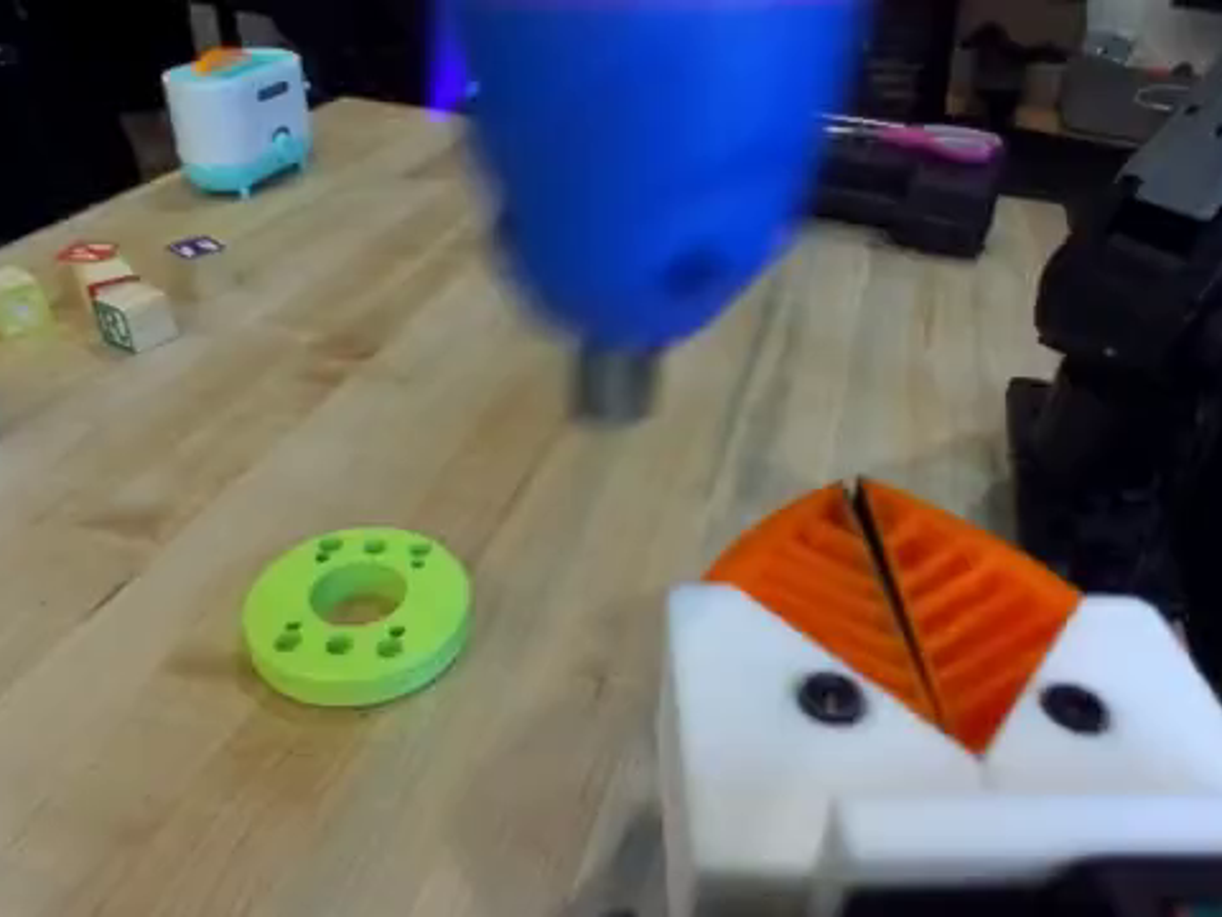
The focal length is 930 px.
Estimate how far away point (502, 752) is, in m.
0.34
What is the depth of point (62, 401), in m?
0.51
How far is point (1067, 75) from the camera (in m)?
1.73
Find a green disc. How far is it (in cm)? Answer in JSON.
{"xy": [360, 599], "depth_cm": 39.2}
